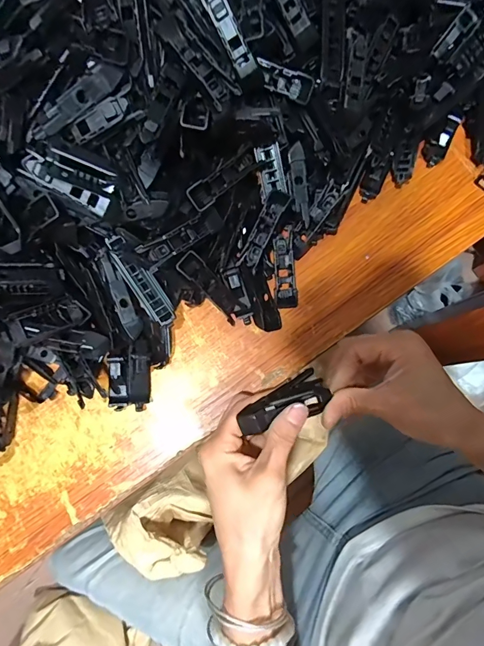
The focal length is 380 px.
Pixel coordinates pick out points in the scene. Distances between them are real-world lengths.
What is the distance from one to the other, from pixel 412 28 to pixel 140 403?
381 mm

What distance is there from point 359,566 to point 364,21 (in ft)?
1.50

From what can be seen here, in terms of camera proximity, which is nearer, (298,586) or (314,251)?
(314,251)

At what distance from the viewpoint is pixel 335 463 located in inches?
17.54

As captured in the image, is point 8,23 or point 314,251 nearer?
point 8,23

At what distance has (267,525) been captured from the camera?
23.6cm

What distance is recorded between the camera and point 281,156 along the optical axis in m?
0.32

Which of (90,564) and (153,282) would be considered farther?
(90,564)

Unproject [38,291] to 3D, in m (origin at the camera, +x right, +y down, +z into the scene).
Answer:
(-0.143, -0.022, 0.273)

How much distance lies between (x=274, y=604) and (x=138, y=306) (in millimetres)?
235

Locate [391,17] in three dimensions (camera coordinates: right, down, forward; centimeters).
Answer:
(11.8, -24.0, 31.3)

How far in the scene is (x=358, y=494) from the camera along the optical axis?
399 millimetres

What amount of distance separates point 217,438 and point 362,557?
201 millimetres

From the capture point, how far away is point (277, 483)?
242 millimetres

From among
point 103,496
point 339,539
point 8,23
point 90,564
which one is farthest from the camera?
point 90,564

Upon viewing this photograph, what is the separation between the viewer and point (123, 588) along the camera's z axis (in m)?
0.44

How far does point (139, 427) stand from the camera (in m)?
0.31

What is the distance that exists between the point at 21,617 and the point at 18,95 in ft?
3.17

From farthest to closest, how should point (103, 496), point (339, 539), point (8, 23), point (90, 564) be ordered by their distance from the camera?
point (90, 564)
point (339, 539)
point (103, 496)
point (8, 23)

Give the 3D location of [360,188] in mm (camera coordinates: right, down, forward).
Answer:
(108, -121, 352)

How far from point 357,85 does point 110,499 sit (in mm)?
384

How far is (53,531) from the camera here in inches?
11.75

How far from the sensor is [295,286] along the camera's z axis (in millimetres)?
332
